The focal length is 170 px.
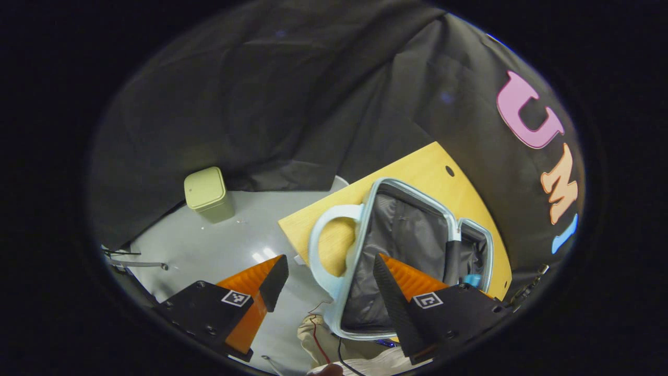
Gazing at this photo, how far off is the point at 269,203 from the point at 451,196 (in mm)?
889

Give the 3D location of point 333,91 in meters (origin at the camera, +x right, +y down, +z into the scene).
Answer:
(-0.001, -0.444, 0.555)

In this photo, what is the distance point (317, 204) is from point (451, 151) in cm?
68.5

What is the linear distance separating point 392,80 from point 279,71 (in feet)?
1.672

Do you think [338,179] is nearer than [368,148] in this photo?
No

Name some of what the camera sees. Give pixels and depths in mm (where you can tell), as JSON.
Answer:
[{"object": "grey floor", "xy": [208, 250], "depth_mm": 635}, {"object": "table", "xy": [418, 166], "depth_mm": 459}, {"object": "suitcase", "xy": [365, 209], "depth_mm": 236}, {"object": "pale green bin", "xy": [205, 192], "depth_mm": 540}, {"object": "bottle", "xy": [474, 281]}]

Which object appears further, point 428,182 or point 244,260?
point 244,260

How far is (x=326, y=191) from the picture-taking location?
112.1 centimetres

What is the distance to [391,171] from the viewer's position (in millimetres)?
399

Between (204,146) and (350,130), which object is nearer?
(204,146)

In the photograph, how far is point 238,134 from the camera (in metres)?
0.513

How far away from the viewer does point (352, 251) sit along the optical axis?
206mm

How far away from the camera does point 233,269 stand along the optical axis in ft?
2.121

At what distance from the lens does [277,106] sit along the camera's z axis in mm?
492

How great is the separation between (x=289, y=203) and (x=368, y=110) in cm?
73.1

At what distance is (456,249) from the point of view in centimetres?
24.5

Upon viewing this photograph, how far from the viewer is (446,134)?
583 mm

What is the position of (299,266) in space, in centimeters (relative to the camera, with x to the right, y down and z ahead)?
(-18.6, 46.6, 79.6)
